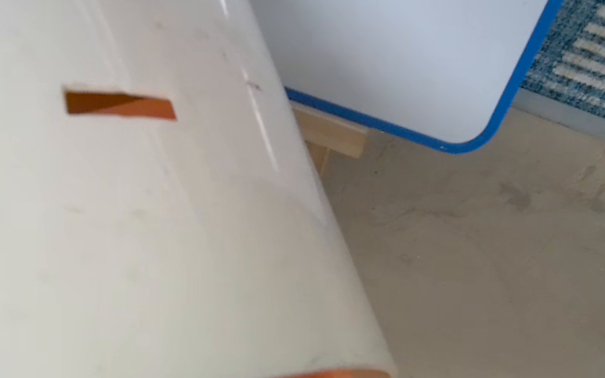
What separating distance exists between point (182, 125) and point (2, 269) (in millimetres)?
53

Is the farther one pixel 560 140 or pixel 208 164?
pixel 560 140

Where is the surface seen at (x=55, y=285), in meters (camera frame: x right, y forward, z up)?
(-0.044, 0.089, -0.016)

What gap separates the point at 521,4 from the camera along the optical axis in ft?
0.869

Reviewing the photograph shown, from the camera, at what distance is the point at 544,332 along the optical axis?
1.154 feet

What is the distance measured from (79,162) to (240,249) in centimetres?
3.8

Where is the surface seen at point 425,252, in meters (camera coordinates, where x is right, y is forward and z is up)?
(0.082, 0.368, -0.042)

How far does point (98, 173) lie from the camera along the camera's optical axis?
0.105m

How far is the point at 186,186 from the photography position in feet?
0.381

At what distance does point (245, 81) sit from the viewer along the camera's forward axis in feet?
0.505

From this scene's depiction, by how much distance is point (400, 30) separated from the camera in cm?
28.2

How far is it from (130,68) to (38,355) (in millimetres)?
68

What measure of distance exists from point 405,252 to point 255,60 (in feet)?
0.754

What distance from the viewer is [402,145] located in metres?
0.407

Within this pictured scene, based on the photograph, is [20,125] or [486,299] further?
[486,299]

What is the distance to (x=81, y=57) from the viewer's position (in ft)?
0.389

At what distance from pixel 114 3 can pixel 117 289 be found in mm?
74

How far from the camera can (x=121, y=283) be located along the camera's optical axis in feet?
0.314

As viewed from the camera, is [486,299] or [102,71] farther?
[486,299]

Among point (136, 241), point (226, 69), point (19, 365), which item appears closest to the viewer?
point (19, 365)

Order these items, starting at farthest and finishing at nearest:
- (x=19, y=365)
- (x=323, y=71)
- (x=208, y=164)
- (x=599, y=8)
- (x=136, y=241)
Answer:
(x=599, y=8)
(x=323, y=71)
(x=208, y=164)
(x=136, y=241)
(x=19, y=365)

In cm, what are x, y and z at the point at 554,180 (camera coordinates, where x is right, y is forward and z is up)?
(18.1, 40.5, 0.3)
